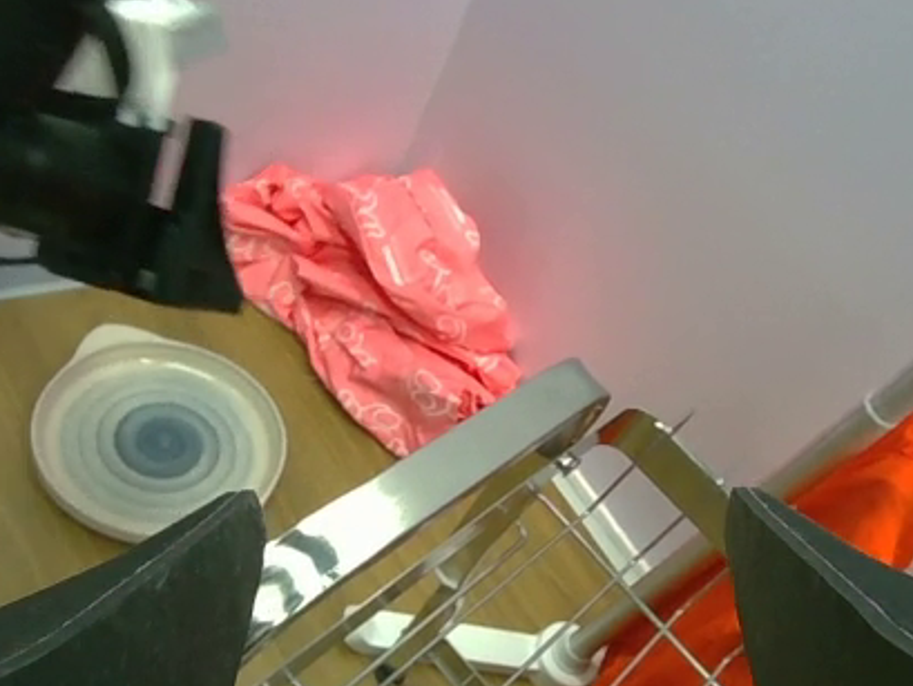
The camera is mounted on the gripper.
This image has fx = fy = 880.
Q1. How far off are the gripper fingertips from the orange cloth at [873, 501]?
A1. The orange cloth at [873, 501] is 39.4 cm away.

